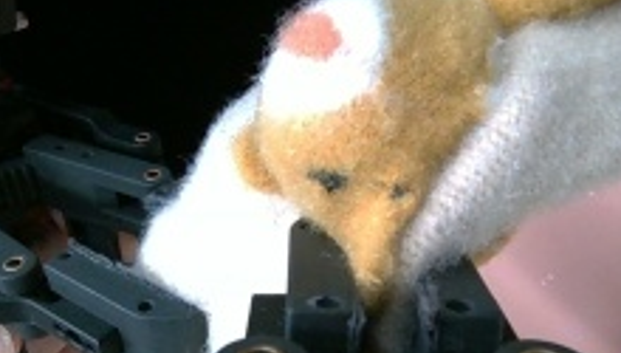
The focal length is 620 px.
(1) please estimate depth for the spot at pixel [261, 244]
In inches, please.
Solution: That's 4.8 inches.
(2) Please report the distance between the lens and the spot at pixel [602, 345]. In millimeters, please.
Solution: It's about 286 millimeters away.
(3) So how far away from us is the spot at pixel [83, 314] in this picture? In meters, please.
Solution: Approximately 0.132 meters.
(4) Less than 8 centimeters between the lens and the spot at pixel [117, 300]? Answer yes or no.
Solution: no
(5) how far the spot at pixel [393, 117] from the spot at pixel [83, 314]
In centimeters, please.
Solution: ~8.7 centimeters
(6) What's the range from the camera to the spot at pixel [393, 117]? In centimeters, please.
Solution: Close to 8.3 centimeters.
